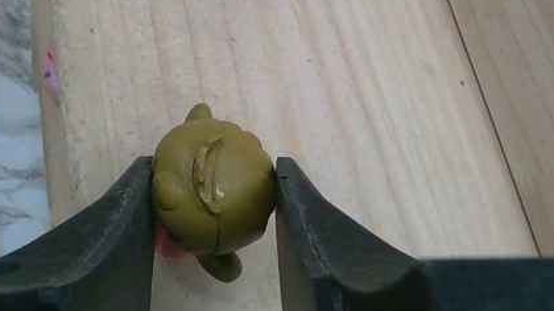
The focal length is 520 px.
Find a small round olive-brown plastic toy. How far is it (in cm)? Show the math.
Position in the image: (214, 170)
Opposite edges: (177, 244), (248, 131)
Apparent size = √((248 − 177)² + (244 − 131)²) = 133 px
Real size ≈ 3.5 cm
Distance from the camera = focal length × real size ÷ apparent size = 520 × 3.5 ÷ 133 = 13.7 cm
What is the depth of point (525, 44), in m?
0.22
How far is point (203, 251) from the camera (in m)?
0.13
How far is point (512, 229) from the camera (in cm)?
21.6
